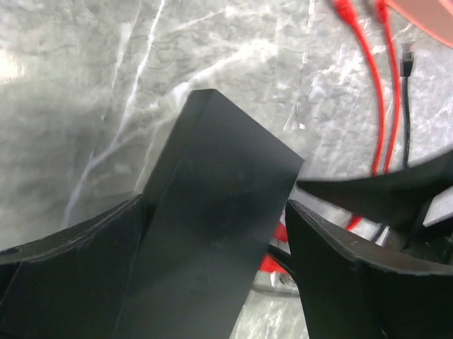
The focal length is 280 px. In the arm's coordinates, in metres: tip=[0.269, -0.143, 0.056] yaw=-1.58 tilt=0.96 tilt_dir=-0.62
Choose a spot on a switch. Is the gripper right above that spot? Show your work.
Switch: at (212, 212)
Where the gripper would land: (201, 199)
Gap right in the picture ≈ 0.008 m
Gap up in the picture ≈ -0.009 m
Picture right, in the arm's axes = (cos(yaw), sin(yaw)) = (cos(-1.58), sin(-1.58)) = (-0.009, -1.000)
Picture up, in the arm's axes = (-sin(yaw), cos(yaw)) = (1.000, -0.009)
Move = gap right * picture right + gap up * picture up = 0.008 * (-0.009, -1.000) + (-0.009) * (1.000, -0.009) = (-0.009, -0.008) m
Goal = tip + move = (0.269, -0.143) + (-0.009, -0.008) = (0.260, -0.151) m
Length of the move = sqrt((-0.009)^2 + (-0.008)^2) = 0.012 m
Lined up (within 0.02 m)? 0.012 < 0.02, so yes
